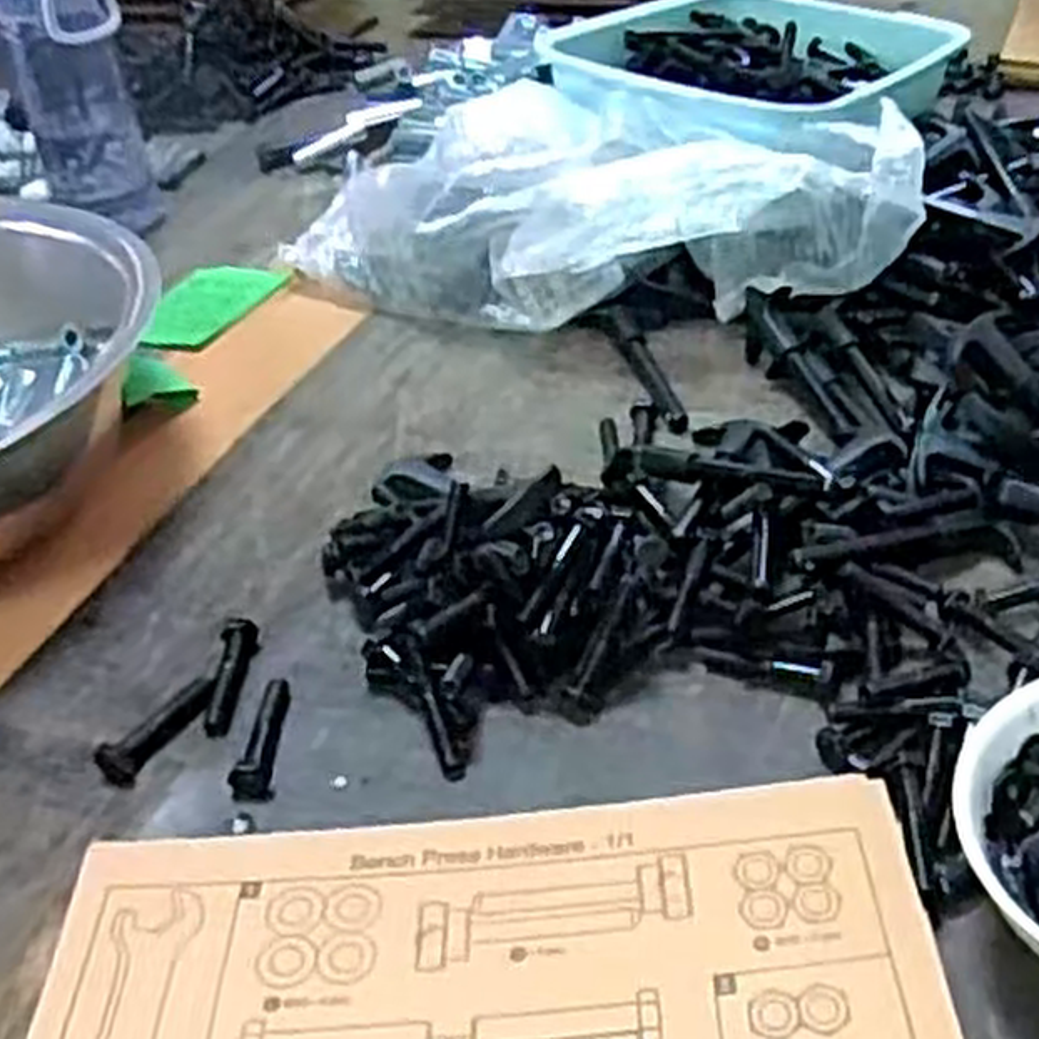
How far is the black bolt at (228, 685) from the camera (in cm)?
57.6
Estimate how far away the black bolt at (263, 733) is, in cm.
54.4
